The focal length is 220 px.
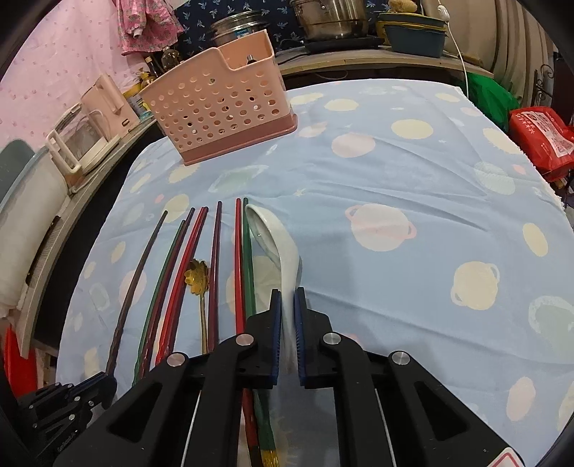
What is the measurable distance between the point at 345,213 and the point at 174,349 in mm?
165

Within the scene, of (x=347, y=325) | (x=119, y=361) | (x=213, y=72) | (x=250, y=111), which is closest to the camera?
(x=347, y=325)

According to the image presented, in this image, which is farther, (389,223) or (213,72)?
(213,72)

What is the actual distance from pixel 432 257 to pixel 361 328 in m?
0.07

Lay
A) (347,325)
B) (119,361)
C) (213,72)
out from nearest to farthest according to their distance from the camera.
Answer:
(347,325) < (119,361) < (213,72)

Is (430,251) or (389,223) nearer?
(430,251)

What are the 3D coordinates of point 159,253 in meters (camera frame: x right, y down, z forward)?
(-0.133, 0.012, 0.203)

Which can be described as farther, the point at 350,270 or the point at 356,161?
the point at 356,161

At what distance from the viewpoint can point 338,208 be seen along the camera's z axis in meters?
0.17

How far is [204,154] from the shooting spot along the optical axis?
0.957ft

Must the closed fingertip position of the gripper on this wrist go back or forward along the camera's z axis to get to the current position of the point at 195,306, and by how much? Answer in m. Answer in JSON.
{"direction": "forward", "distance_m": 0.025}

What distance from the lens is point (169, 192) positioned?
0.27m

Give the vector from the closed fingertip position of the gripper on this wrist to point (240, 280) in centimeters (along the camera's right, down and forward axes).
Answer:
(-3.4, -1.0, 2.3)

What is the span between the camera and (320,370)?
6.1cm

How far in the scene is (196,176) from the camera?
27.1 centimetres

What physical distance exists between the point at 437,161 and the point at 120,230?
41.7 cm

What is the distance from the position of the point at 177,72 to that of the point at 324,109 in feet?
0.69

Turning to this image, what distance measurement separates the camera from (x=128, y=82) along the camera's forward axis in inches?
26.67

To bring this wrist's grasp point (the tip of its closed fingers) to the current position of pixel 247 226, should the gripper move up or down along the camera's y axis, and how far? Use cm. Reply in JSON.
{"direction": "up", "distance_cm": 4.9}

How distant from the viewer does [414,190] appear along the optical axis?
155 millimetres

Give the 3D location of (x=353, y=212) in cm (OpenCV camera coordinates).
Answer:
(4.9, -2.2, 16.1)

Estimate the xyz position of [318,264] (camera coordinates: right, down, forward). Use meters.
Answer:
(0.019, 0.015, 0.145)

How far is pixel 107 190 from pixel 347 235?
0.71 metres

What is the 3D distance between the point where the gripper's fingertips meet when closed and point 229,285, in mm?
53

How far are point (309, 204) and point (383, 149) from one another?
0.10 metres

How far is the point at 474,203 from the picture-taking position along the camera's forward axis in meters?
0.13

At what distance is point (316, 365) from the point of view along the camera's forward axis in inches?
2.49
